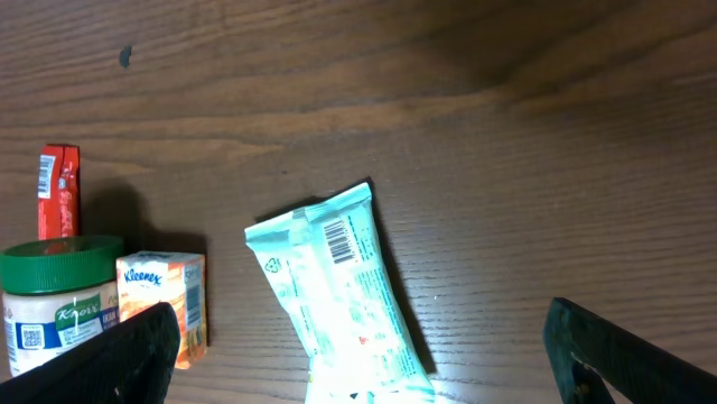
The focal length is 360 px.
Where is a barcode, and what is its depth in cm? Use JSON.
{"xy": [334, 229], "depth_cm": 21.5}
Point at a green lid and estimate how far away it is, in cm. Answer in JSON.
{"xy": [56, 265], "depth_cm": 22.2}
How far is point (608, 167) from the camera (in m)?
0.191
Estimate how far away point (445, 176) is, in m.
0.212
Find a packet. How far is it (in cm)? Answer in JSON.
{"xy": [58, 189], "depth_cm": 27.2}
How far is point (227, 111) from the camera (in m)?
0.241
